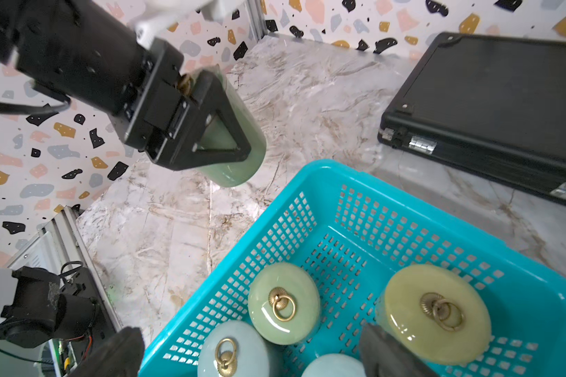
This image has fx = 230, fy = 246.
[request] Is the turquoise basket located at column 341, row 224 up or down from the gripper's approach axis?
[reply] down
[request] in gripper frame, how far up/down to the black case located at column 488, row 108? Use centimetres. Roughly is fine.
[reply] up 6
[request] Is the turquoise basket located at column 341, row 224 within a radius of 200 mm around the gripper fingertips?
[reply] no
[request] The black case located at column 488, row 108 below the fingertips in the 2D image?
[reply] no
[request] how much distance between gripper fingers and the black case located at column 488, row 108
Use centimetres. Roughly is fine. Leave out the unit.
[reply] 42
